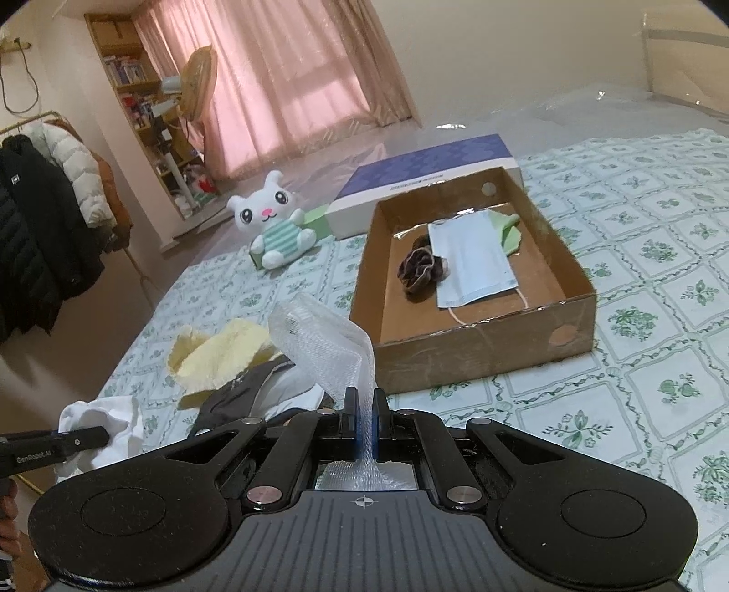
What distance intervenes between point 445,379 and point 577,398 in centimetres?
11.5

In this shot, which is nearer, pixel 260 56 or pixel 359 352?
pixel 359 352

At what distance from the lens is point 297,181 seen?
1198 millimetres

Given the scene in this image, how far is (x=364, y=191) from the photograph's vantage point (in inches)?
24.04

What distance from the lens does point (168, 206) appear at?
5.522 feet

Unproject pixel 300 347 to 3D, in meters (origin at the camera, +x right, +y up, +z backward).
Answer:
(-0.030, -0.015, -0.161)

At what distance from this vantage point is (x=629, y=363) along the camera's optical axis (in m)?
0.218

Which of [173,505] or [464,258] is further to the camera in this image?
[464,258]

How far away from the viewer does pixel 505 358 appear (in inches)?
10.33

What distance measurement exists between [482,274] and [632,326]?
180mm

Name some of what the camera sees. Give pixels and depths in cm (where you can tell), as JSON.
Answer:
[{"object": "cardboard box", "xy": [479, 351], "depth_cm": 26.2}, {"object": "white mesh cloth", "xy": [319, 342]}, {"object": "face mask", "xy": [474, 264], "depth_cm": 38.9}, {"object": "dark scrunchie", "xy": [419, 269], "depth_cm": 39.0}]

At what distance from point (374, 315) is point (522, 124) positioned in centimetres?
89.5

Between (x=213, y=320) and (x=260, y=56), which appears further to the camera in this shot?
(x=260, y=56)

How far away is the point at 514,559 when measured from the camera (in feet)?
0.129

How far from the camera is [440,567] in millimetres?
39

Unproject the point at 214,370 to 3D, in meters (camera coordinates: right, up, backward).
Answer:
(-0.176, -0.065, -0.375)

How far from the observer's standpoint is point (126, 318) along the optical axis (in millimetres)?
1380

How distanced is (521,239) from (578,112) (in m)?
0.844
